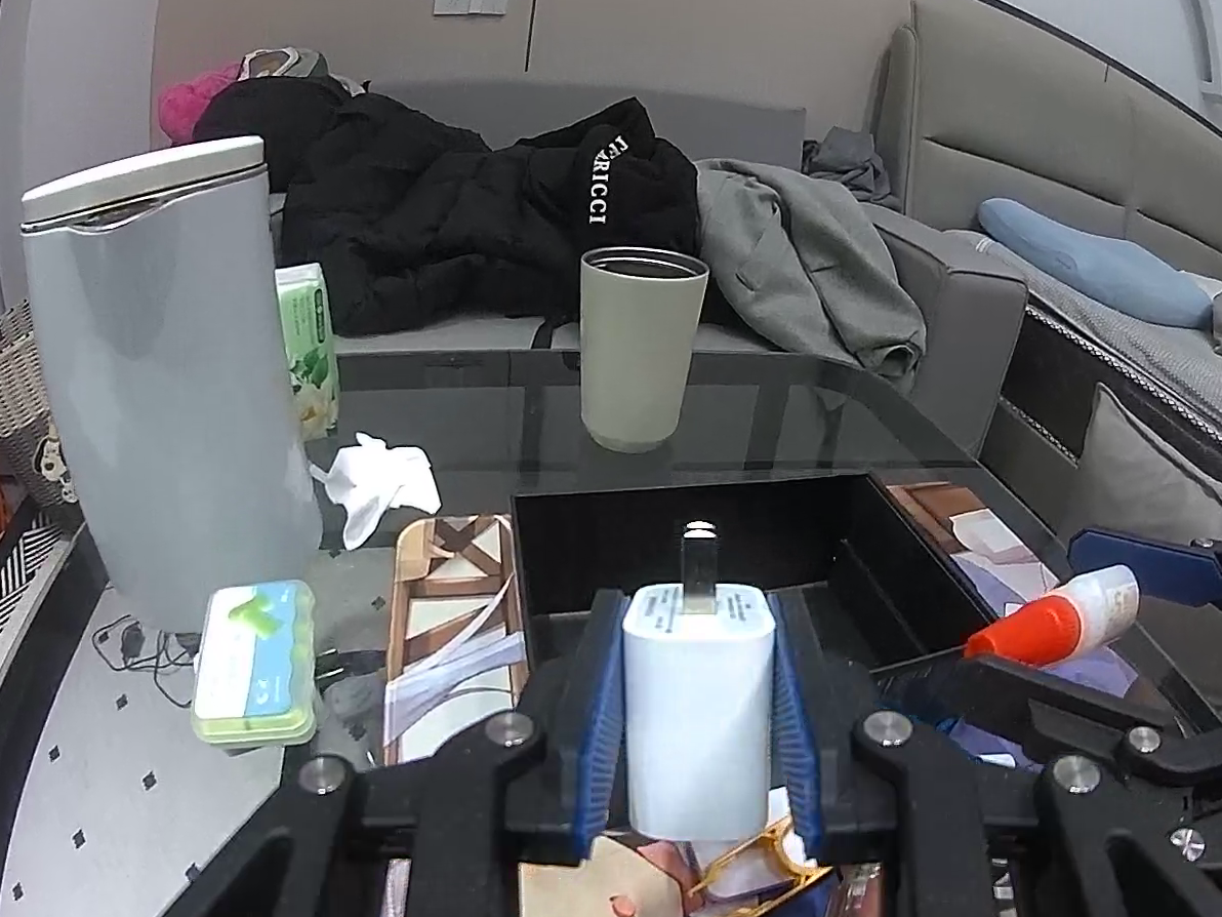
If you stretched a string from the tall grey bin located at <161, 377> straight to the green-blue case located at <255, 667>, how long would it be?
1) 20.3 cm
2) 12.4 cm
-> 2
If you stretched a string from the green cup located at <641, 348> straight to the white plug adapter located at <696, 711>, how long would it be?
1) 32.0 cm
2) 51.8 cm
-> 1
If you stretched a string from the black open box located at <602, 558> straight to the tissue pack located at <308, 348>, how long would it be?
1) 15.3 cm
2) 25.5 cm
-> 2
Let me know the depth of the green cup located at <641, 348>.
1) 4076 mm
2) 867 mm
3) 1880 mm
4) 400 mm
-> 4
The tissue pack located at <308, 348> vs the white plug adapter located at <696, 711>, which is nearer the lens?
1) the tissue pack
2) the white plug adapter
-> 2
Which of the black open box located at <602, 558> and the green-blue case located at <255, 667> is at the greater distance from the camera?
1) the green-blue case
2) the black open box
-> 2
